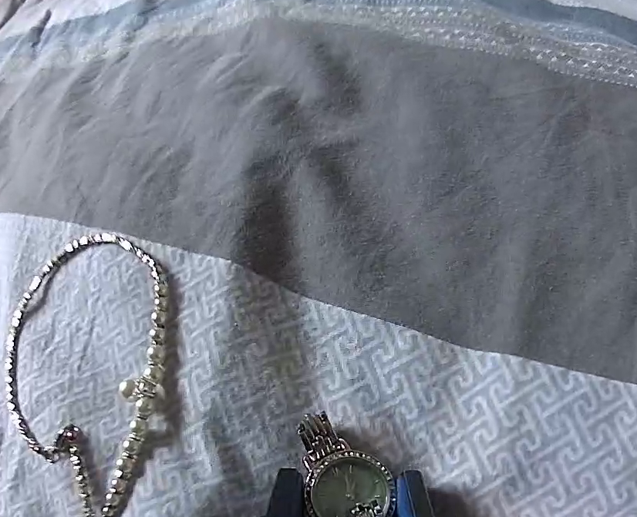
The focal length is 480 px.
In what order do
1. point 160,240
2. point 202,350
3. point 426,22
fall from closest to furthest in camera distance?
point 202,350 < point 160,240 < point 426,22

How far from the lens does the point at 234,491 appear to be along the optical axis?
10.9cm

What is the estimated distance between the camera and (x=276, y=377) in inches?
4.94

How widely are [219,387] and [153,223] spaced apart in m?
0.073

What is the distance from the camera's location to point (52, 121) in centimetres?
25.8

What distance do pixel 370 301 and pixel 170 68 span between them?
19.4 centimetres

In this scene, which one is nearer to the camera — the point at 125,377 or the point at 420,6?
the point at 125,377

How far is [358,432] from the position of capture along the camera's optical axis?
11.2cm

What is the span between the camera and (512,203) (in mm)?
145

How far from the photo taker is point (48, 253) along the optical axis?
17.6 cm

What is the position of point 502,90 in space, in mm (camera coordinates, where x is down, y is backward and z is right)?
(-75, -184, 75)

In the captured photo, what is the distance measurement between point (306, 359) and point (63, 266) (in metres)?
0.109

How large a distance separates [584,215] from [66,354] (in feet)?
0.582

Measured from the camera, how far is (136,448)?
0.120 m

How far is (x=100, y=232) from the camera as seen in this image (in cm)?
17.4

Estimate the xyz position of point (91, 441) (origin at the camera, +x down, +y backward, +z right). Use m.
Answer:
(0.051, -0.123, -0.069)

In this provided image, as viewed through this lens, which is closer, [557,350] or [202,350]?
[557,350]

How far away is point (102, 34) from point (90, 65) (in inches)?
2.97

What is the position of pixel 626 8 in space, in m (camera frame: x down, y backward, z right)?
(-0.187, -0.243, 0.200)

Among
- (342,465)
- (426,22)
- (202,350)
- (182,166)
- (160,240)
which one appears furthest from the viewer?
(426,22)

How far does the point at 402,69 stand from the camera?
20.1 cm

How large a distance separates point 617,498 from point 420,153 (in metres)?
0.127
